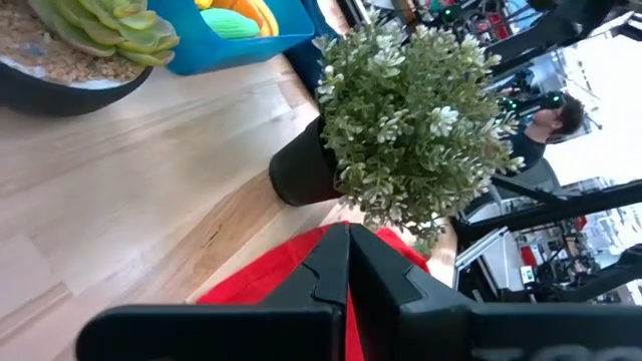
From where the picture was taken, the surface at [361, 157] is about 9.3 inches away.
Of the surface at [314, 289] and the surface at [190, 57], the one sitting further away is the surface at [190, 57].
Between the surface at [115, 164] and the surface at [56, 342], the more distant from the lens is the surface at [115, 164].
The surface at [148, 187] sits 9.1 inches from the camera.
